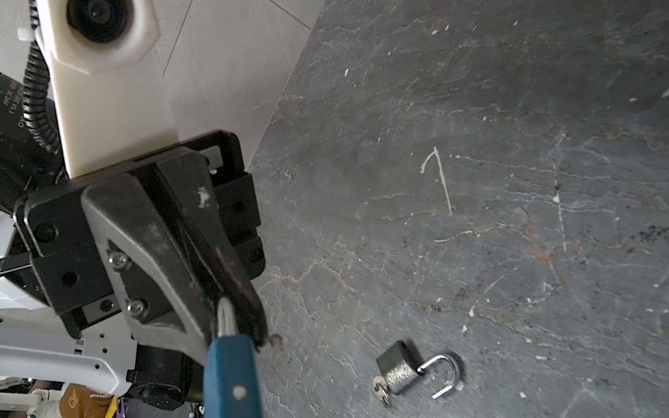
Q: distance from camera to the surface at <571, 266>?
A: Around 11.8in.
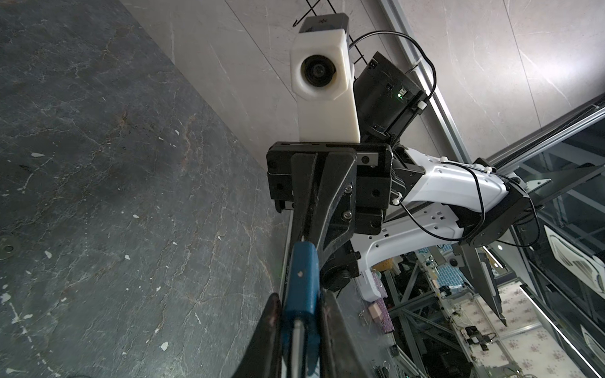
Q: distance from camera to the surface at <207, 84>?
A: Around 23.8in.
